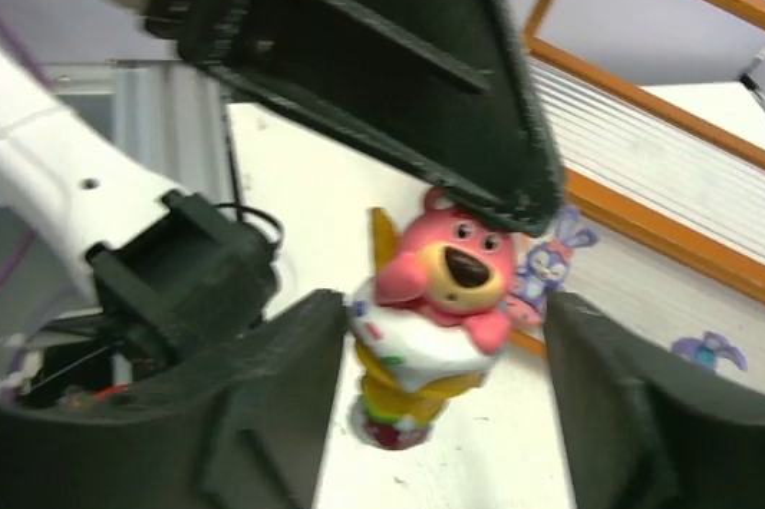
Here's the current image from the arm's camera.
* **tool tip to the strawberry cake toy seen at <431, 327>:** 2.1 cm
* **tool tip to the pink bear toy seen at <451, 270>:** 2.4 cm
